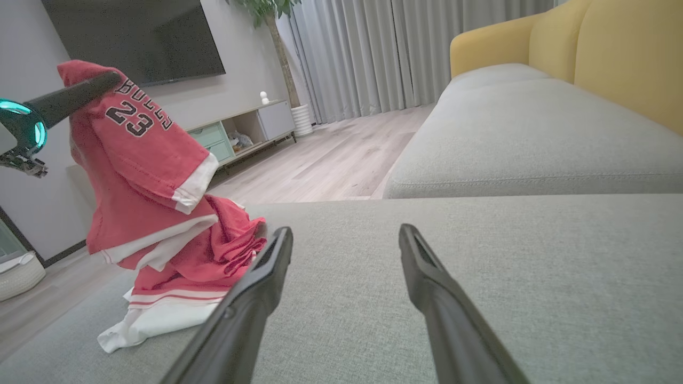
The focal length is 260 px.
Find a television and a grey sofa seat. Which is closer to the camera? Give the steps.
Television: pixel (143, 36), depth ≈ 192.0 cm
Grey sofa seat: pixel (520, 135), depth ≈ 54.1 cm
Comparison: 54.1 < 192.0
Closer: grey sofa seat
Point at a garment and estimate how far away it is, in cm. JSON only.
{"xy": [176, 233], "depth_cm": 28.4}
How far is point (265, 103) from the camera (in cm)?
291.2
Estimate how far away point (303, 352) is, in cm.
20.0
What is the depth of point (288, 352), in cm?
20.4
